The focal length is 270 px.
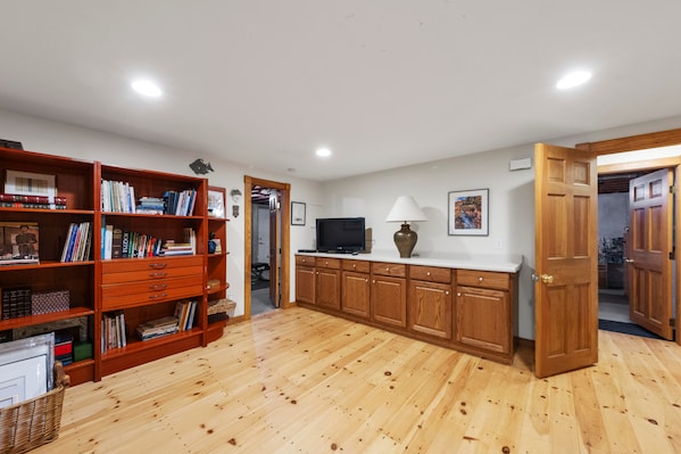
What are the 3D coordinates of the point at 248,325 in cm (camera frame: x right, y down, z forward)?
(-120, 129, 351)

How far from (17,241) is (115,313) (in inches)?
35.2

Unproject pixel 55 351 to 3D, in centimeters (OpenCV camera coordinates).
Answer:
(-219, 95, 205)

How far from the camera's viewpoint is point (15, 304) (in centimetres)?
201

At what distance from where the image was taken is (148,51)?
1431 mm

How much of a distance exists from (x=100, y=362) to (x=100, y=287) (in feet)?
2.02

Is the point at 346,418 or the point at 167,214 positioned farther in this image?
the point at 167,214

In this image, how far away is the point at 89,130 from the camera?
98.2 inches

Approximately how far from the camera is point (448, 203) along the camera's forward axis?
348 centimetres

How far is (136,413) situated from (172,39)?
7.54ft

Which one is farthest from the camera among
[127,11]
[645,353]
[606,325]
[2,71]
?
[606,325]

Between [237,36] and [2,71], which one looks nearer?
[237,36]

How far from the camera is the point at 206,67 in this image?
1.57 meters

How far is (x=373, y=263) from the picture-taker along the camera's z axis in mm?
3497

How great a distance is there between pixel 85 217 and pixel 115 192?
1.12ft

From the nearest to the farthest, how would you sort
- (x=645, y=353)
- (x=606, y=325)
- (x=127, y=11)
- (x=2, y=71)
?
(x=127, y=11), (x=2, y=71), (x=645, y=353), (x=606, y=325)

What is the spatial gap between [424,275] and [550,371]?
1.30 meters

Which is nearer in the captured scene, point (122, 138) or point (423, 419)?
point (423, 419)

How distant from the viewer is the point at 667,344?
9.38ft

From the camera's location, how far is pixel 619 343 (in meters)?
2.96

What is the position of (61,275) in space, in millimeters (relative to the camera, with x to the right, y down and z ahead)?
(-2406, 424, 2318)

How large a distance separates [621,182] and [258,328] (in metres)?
6.77

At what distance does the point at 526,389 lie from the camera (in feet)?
6.99
